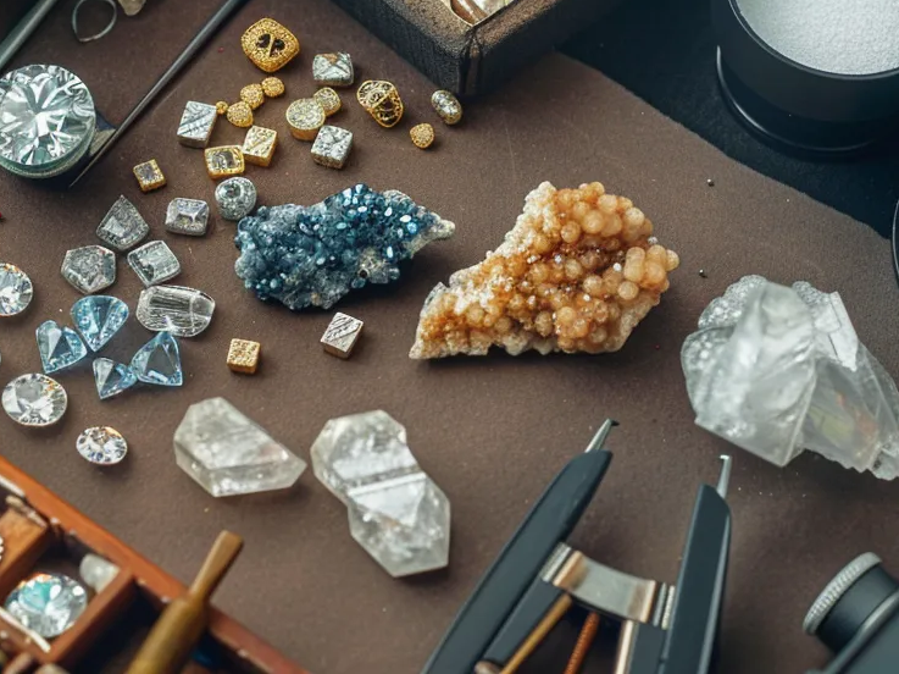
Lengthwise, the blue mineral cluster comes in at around 2.0 in.
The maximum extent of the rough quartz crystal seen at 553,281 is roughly 2.4 in.
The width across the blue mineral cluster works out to 0.9 in.
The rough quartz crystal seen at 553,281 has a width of 1.4 in.
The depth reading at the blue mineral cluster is 21.7 in.
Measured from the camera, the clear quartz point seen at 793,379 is 20.7 in away.
